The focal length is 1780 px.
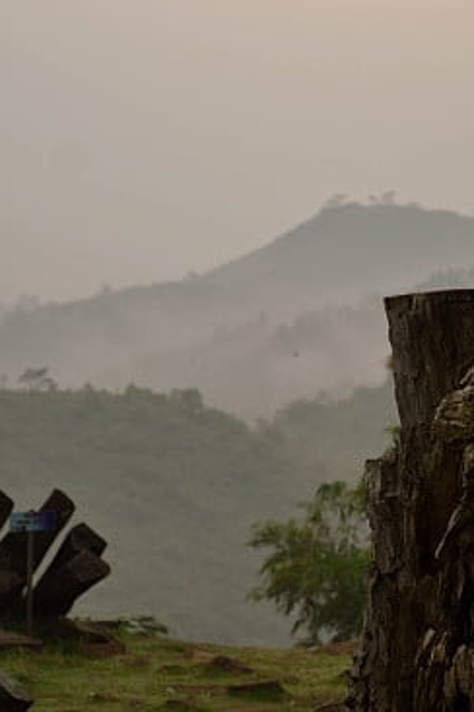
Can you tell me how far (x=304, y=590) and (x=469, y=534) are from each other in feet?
60.9

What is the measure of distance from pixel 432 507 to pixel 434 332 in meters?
1.24

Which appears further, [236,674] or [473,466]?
[236,674]

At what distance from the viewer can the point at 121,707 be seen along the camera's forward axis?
51.1ft

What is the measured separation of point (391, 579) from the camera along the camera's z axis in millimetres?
9157

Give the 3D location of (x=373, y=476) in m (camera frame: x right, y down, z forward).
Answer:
(0.72, 0.63, 9.46)

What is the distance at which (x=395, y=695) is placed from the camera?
29.2 feet

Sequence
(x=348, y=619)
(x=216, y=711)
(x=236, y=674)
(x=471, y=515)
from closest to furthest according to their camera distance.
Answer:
(x=471, y=515)
(x=216, y=711)
(x=236, y=674)
(x=348, y=619)

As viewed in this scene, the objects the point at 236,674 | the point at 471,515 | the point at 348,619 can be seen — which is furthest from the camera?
the point at 348,619

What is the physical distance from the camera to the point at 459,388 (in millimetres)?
9191

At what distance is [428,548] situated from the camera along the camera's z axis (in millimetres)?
9127

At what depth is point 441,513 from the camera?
9.08m

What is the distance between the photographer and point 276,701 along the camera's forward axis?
1576 centimetres

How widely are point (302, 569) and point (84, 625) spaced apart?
7.75m

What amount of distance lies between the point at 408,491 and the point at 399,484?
4.9 inches

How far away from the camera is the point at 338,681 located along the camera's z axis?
54.5ft

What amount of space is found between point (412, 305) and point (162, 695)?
23.6 feet

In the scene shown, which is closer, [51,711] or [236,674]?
[51,711]

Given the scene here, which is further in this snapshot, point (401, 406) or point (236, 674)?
point (236, 674)

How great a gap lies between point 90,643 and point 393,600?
10800 mm

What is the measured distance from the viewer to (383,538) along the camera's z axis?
928 cm

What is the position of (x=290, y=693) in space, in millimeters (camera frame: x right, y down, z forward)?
(477, 3006, 16228)

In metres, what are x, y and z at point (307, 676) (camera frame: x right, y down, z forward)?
(0.69, 3.11, 17.68)
